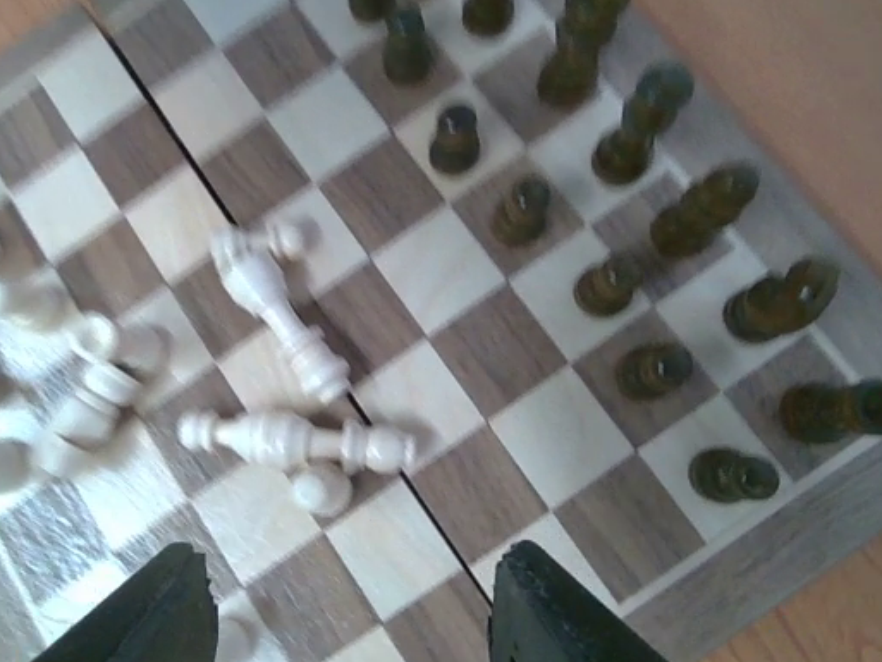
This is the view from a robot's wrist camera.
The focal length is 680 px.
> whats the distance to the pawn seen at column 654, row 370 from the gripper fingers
112 mm
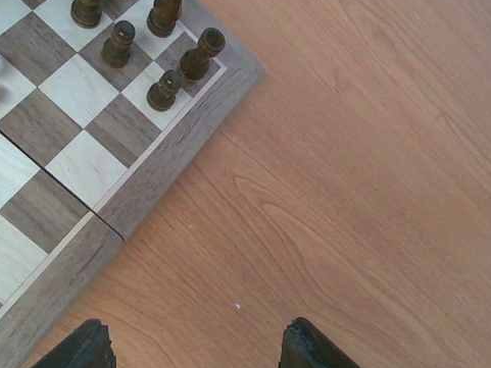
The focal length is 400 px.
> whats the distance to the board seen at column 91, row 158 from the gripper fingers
133 mm
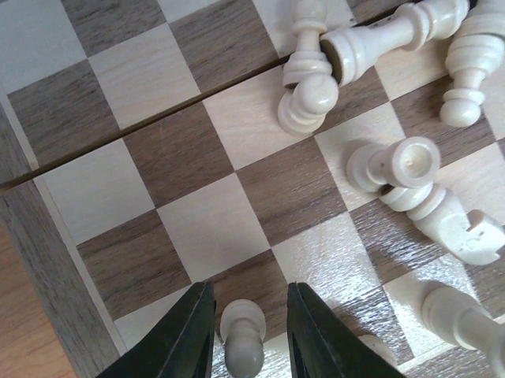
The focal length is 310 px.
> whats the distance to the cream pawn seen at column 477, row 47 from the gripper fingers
107 mm
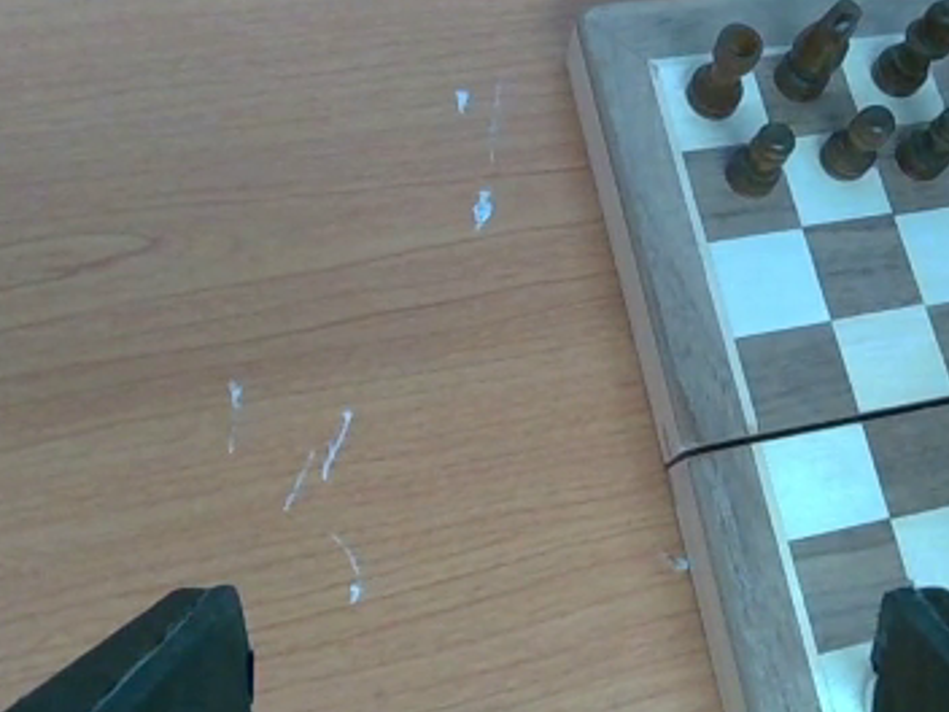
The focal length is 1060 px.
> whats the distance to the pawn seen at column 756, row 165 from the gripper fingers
228 mm
